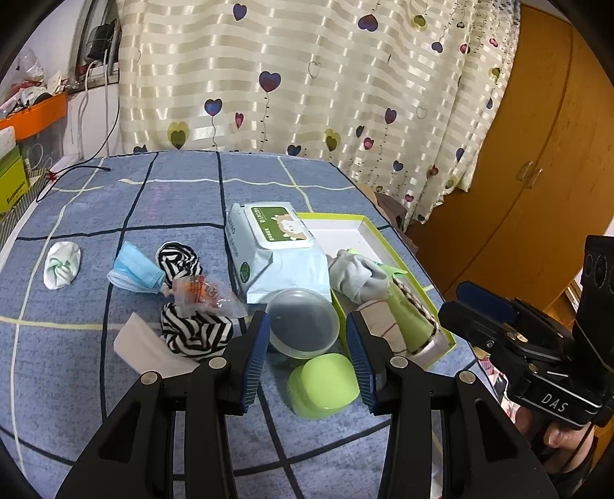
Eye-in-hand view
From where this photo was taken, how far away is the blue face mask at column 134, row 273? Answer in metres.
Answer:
Roughly 0.217 m.
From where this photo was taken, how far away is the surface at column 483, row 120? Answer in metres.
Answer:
Roughly 0.649 m.
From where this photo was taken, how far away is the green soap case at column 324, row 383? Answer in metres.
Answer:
Roughly 0.169 m.
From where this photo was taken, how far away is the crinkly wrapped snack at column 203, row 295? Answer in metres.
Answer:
Roughly 0.217 m.
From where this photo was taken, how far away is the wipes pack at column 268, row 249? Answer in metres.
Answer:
Roughly 0.243 m.
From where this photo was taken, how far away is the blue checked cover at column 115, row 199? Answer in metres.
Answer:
Roughly 0.316 m.
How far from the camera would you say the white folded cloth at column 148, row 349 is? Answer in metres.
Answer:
Roughly 0.173 m.
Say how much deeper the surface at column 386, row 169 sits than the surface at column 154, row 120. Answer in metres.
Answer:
Roughly 0.481 m.
